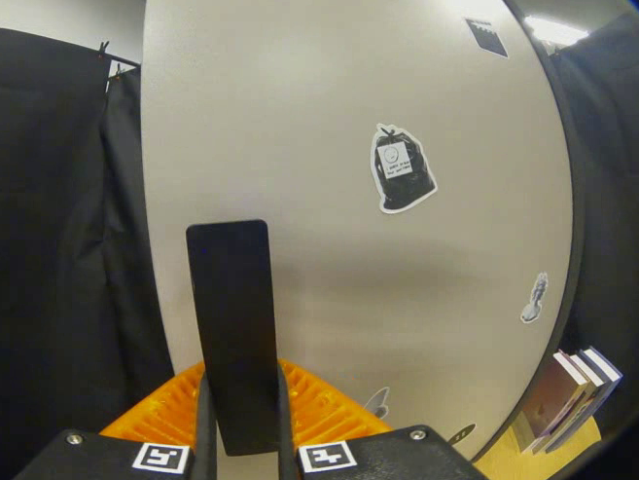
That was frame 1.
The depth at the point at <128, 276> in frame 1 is 38.2 cm.
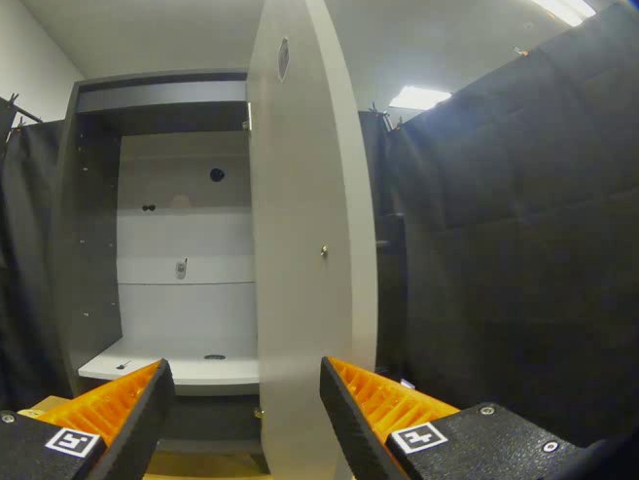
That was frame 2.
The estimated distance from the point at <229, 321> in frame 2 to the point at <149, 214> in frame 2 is 15.3 cm.
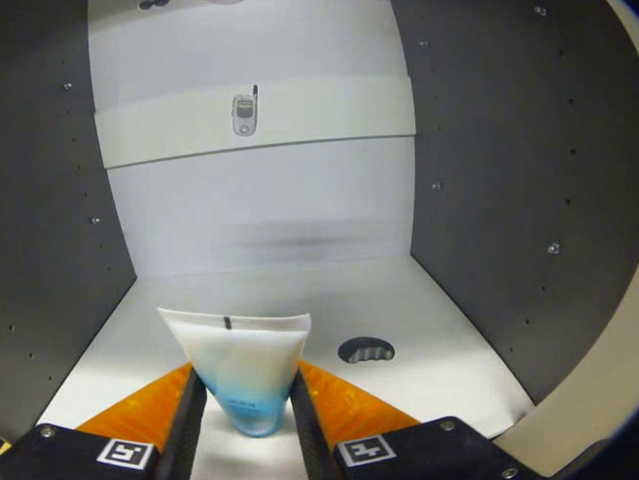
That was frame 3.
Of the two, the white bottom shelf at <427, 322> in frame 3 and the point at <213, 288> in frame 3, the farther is the point at <213, 288> in frame 3.
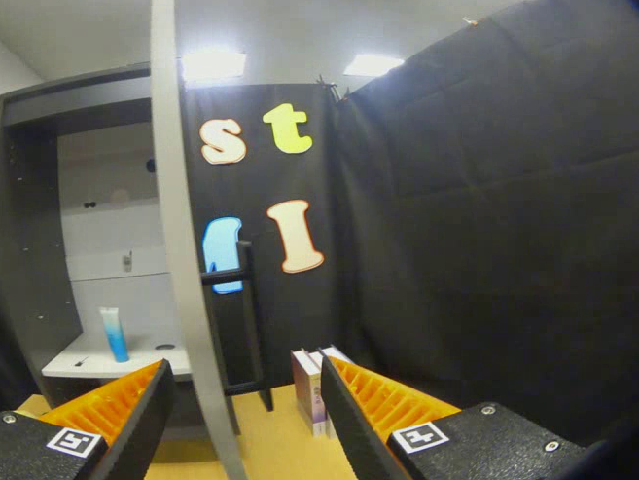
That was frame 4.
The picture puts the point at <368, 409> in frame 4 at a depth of 10.3 cm.
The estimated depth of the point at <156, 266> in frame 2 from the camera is 29.3 cm.
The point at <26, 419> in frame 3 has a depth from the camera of 12.2 cm.
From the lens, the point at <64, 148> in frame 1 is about 34.6 cm away.
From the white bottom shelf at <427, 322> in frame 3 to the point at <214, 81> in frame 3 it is 34.6 cm.
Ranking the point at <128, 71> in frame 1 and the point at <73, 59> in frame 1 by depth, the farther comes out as the point at <128, 71> in frame 1.
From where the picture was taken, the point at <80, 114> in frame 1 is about 37.4 cm away.
